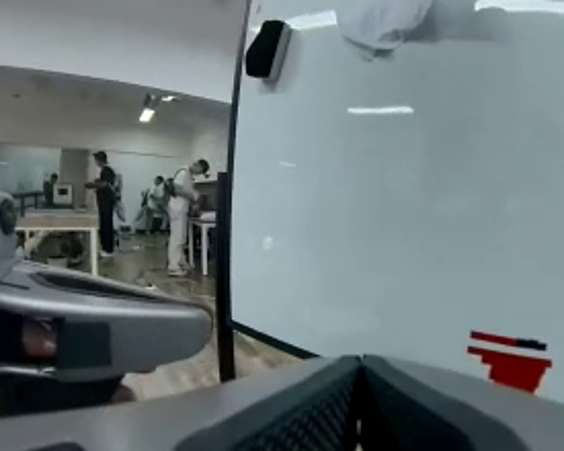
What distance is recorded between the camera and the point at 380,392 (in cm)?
8.7

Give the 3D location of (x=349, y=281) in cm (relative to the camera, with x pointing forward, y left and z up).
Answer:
(46.6, -10.2, -8.8)

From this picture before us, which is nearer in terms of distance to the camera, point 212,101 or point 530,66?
point 530,66

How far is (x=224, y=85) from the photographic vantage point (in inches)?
146.46

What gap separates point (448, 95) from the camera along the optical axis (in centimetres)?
34.1

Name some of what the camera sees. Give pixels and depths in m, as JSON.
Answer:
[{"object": "markers", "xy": [530, 343], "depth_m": 0.283}]

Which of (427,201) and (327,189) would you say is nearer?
(427,201)

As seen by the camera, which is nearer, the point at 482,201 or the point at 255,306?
the point at 482,201

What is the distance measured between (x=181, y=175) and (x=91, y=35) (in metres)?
2.25

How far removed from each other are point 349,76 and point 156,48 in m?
3.62

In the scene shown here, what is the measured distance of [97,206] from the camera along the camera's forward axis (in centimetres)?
491.0

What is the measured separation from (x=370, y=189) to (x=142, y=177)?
593.9 cm

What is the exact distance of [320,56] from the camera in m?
0.49

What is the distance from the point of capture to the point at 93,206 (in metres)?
5.35

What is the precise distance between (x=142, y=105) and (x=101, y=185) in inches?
61.73

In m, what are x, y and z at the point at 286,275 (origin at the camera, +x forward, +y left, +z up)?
(0.561, -0.006, -0.091)

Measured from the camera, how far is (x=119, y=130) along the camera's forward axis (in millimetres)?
5260

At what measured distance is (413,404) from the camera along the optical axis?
0.07m
